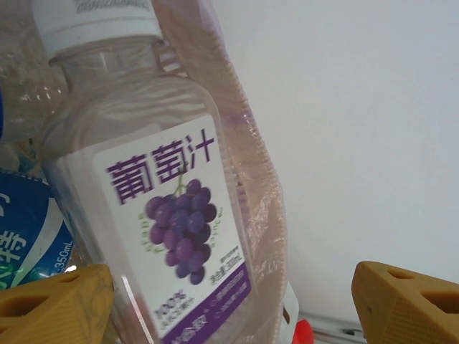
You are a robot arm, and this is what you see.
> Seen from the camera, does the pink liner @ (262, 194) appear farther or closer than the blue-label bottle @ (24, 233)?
Farther.
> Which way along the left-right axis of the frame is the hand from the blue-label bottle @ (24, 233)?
Right.
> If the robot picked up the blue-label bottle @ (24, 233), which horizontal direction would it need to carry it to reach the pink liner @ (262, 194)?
Right.
